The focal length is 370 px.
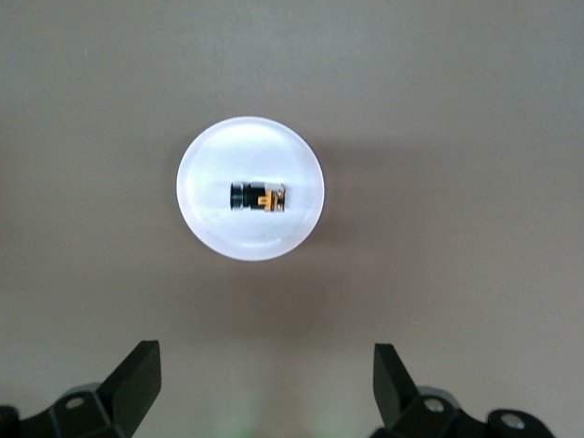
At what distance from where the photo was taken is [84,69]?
428 mm

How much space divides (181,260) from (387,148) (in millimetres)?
315

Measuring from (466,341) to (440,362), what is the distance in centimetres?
5.2

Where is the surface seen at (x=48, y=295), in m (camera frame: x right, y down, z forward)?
(-0.352, 0.110, 0.524)

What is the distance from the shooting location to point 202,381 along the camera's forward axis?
0.574m

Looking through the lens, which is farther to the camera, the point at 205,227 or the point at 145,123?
the point at 205,227

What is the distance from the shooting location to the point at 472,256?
0.506 m

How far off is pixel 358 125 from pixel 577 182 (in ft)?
0.992

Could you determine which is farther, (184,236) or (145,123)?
(184,236)

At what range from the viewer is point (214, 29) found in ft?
1.361

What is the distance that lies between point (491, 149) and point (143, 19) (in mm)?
446

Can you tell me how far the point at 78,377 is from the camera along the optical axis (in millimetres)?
572

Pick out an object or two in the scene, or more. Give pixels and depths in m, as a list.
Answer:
- plate [250,238]: 0.496 m

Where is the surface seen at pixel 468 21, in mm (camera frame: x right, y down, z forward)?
(202, -226, 412)

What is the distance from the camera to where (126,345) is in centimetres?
55.3

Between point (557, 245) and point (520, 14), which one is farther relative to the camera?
point (557, 245)

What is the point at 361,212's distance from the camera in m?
0.486

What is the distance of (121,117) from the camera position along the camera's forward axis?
446 millimetres
